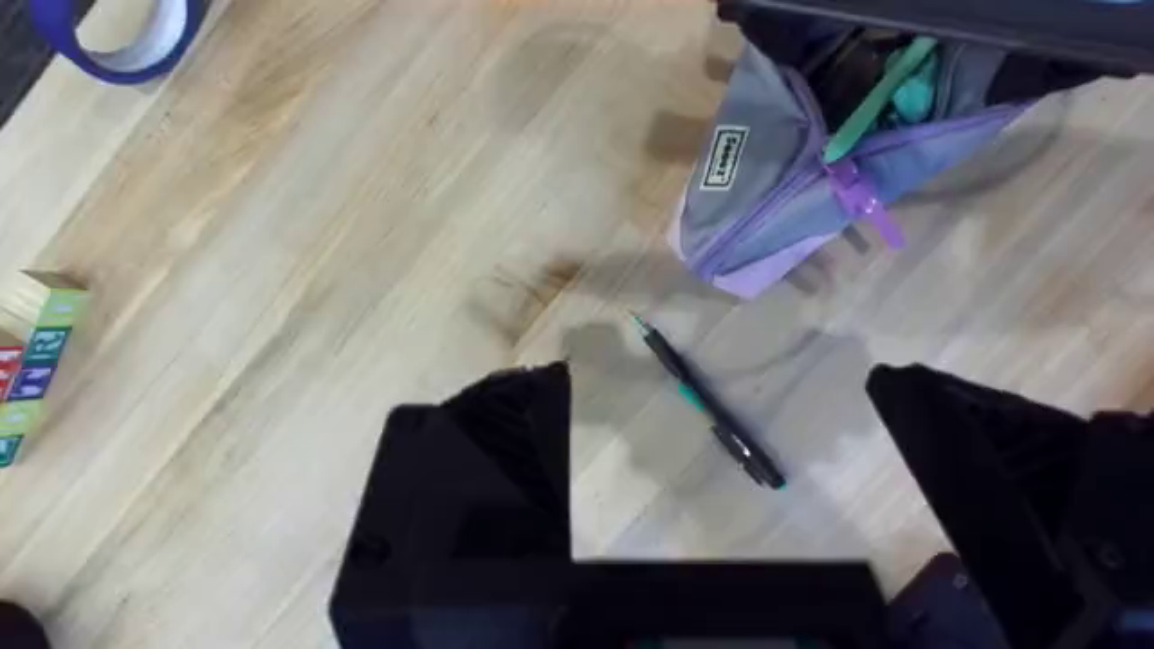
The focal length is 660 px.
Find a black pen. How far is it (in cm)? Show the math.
Location: (711, 406)
Edges: (634, 317), (777, 489)
Size in the image = √((777 - 634)² + (489 - 317)²) = 224 px
True size ≈ 14.1 cm
Depth = focal length × true size / size in the image = 660 × 14.1 / 224 = 41.5 cm
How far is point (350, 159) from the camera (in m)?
0.461
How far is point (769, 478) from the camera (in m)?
0.414
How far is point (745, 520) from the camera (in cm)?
42.6
